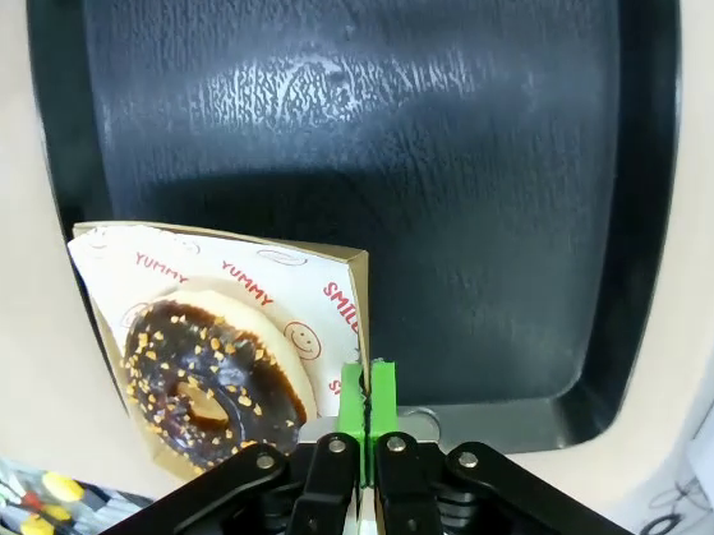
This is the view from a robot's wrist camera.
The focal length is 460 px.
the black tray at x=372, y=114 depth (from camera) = 7.5 in.
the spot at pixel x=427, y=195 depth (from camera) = 8.0 in.
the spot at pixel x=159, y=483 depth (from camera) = 12.9 in.
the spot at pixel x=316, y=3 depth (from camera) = 6.8 in.
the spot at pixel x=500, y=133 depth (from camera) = 7.5 in.
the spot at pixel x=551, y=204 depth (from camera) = 7.9 in.
